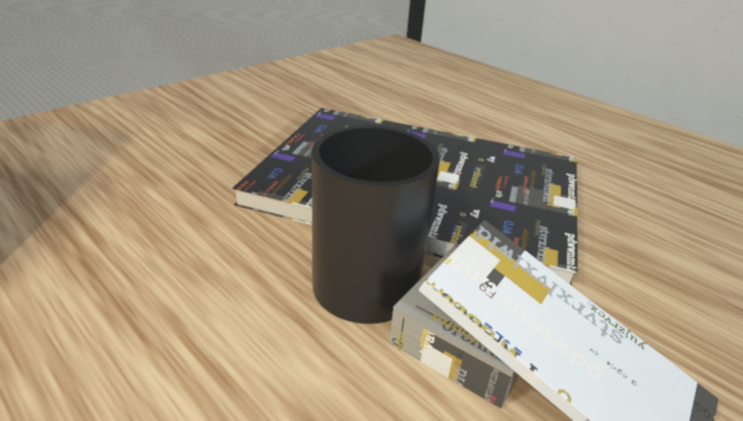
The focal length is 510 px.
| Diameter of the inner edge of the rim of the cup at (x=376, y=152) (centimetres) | 5.9 centimetres |
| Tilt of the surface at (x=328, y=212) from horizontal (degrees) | 90 degrees |
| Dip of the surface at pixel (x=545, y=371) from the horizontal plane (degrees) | 19 degrees |
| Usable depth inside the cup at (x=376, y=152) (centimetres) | 8.5 centimetres |
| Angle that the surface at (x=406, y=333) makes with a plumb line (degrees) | 0 degrees |
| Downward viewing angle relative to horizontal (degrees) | 34 degrees |
